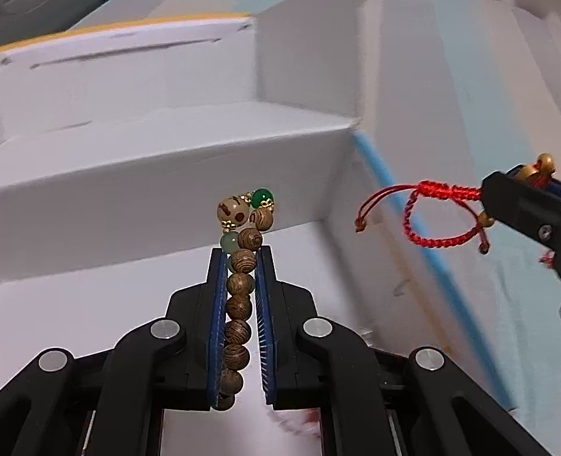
Of the point at 394,13 and the point at 158,359, the more remote from the camera is the point at 394,13.
From the viewpoint of this photo, the point at 449,119 is 0.503 m away.
The point at 356,128 and the point at 394,13 are 0.642 m apart.
Seen from the camera, the point at 441,297 lies at a depth of 0.209 m.
The distance between the camera and the point at 259,446 comes out to 0.242 m.
